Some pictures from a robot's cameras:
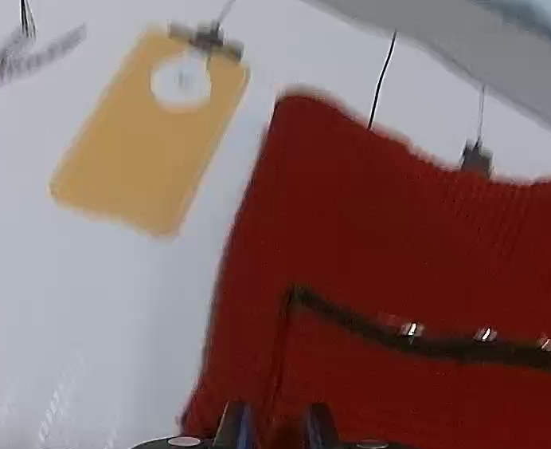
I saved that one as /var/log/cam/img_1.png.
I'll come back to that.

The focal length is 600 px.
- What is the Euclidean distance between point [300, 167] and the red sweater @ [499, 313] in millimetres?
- 111 mm
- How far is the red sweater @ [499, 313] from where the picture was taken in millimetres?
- 251 mm
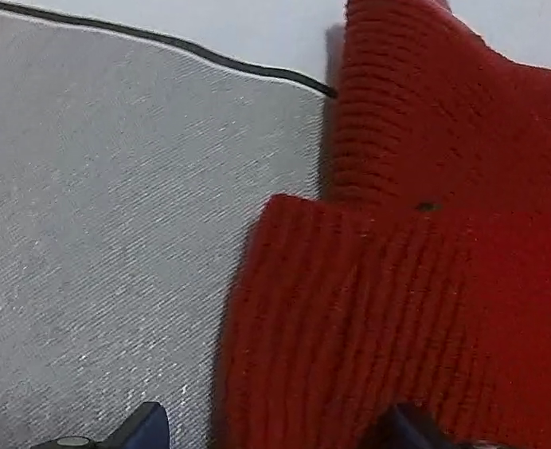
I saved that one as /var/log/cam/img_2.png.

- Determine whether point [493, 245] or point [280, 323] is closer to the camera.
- point [280, 323]
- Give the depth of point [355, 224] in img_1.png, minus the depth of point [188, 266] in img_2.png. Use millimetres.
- 59 mm
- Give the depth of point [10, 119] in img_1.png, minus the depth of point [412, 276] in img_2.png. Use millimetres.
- 55 mm
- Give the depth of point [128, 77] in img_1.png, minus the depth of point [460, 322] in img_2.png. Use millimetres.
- 86 mm
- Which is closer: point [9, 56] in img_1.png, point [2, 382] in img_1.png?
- point [2, 382] in img_1.png
